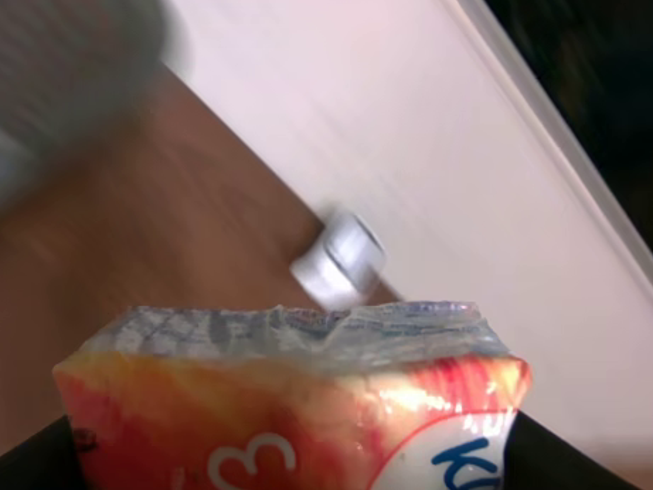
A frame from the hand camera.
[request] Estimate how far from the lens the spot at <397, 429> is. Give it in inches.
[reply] 2.6 in
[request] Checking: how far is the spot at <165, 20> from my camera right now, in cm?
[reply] 61.9 cm
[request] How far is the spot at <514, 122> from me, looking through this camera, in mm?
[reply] 579 mm
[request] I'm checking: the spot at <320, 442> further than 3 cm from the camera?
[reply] yes
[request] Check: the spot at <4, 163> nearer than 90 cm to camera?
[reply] yes
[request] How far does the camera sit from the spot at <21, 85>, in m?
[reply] 0.452 m
